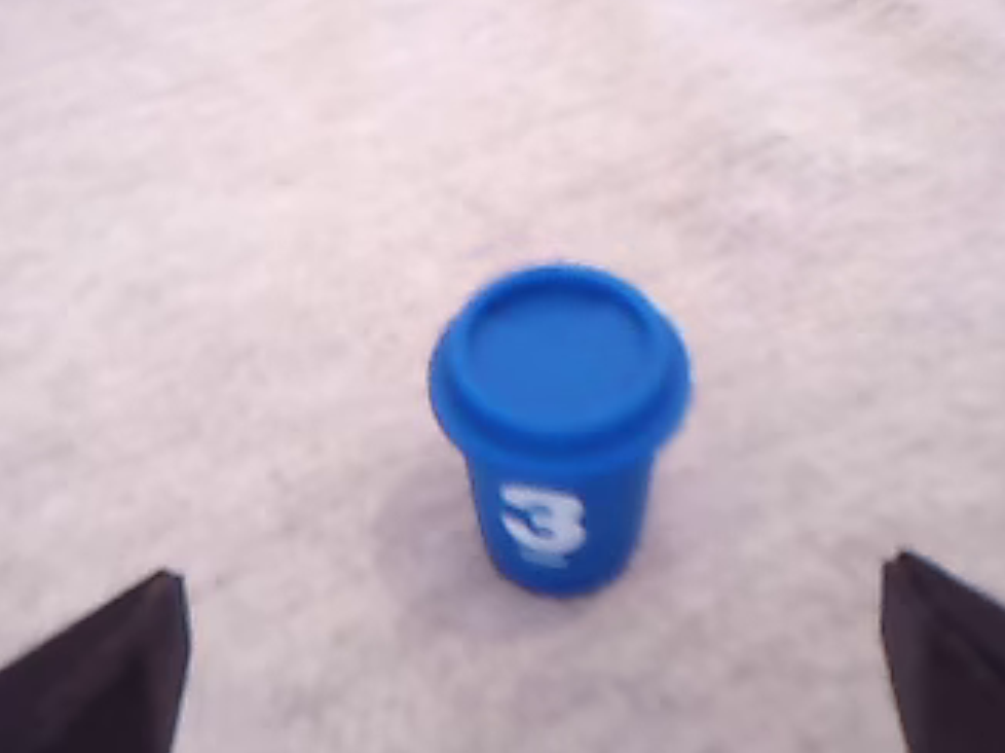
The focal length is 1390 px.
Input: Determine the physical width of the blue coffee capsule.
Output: Roughly 3.2 cm.
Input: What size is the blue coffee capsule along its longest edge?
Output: Roughly 4.5 cm.
